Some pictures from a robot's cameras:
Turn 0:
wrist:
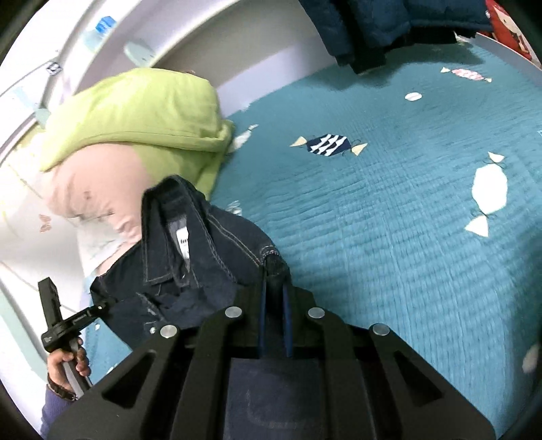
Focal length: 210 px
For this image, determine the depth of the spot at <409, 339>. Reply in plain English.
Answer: About 17.0 centimetres.
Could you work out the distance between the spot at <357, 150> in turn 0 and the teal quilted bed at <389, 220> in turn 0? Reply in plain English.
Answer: I get 15.8 centimetres.
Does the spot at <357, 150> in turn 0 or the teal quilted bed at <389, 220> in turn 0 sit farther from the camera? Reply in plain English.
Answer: It would be the spot at <357, 150> in turn 0.
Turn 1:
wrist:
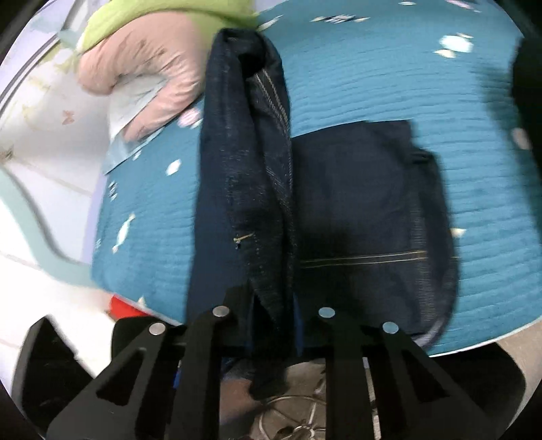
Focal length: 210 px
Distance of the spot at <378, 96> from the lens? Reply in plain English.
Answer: It's 23.9 centimetres away.
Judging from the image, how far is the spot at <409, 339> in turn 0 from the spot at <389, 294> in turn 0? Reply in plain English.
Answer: approx 6.3 centimetres
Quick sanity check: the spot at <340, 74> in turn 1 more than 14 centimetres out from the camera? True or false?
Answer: true
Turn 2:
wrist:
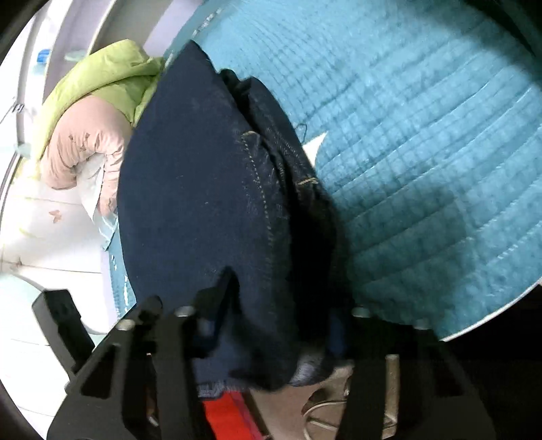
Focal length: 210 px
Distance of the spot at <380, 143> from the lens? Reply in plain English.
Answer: I'd estimate 10.8 centimetres.
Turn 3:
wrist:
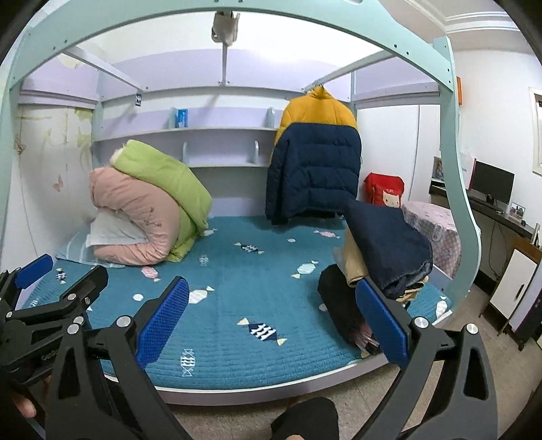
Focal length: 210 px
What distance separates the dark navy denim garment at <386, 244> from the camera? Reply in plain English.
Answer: I'd estimate 48.4 centimetres.
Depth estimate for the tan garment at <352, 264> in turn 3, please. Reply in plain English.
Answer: About 52.8 centimetres from the camera.
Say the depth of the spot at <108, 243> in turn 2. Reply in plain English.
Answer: It's roughly 84.6 centimetres from the lens.
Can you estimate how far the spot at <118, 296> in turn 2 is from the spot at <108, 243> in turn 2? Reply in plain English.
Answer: It comes to 30.5 centimetres.
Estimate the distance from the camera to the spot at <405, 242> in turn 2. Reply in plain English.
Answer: The depth is 9.5 centimetres.
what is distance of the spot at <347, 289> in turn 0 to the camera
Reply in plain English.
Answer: The spot at <347, 289> in turn 0 sits about 24.3 centimetres away.
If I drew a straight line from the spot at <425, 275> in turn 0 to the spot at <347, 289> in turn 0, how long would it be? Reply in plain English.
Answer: Around 10.4 centimetres.
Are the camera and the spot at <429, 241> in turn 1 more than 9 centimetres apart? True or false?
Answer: true
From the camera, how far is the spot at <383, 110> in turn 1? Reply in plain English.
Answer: 23.1 centimetres or so.
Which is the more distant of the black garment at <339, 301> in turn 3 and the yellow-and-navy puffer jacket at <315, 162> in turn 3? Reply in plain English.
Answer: It's the yellow-and-navy puffer jacket.
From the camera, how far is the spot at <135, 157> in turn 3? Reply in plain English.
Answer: It's about 81.8 centimetres away.
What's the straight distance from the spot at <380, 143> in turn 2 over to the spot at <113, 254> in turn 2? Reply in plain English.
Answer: Approximately 109.8 centimetres.
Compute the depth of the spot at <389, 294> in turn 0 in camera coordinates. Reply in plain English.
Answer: 21.1 centimetres from the camera.
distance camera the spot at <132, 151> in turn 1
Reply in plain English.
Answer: 67.1 centimetres from the camera.
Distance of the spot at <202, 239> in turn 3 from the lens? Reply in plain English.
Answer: About 110.1 centimetres.
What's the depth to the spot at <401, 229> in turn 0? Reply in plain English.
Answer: The depth is 24.1 centimetres.
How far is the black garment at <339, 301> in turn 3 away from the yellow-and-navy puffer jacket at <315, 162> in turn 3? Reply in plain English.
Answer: My estimate is 79.1 centimetres.
